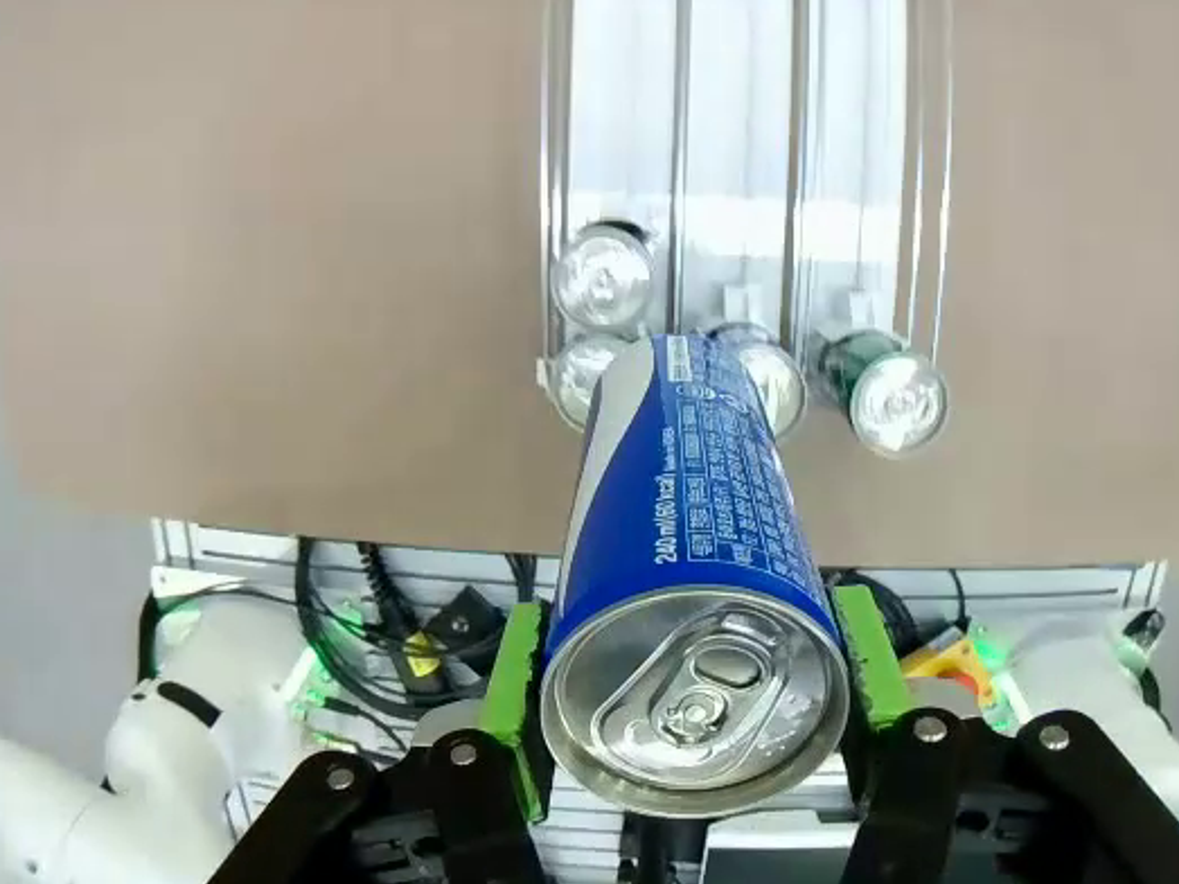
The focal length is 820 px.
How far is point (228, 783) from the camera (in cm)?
57.0
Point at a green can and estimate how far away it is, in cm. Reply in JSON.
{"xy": [884, 384], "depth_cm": 38.9}
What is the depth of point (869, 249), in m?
0.504
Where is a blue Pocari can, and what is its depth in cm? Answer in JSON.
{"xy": [693, 688], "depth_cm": 12.1}
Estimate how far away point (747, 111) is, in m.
0.486
